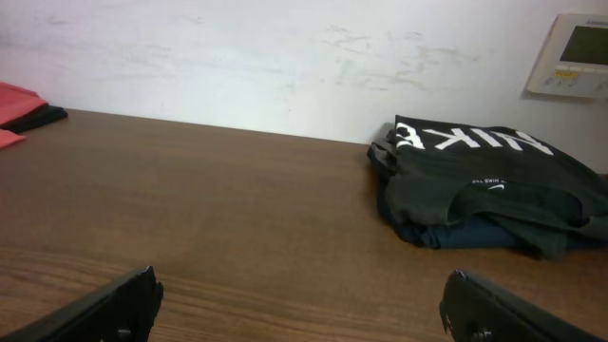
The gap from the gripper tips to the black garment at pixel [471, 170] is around 37.2 centimetres.
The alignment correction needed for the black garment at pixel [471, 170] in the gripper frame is 21.7 centimetres to the right and 9.3 centimetres down.
